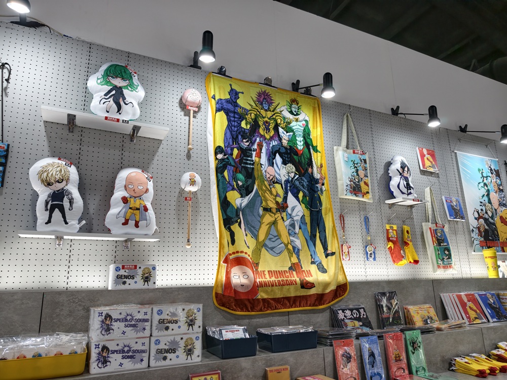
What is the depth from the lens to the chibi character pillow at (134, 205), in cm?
179.1
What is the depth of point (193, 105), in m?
1.993
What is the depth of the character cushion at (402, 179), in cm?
264.3
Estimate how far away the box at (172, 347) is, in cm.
145.1
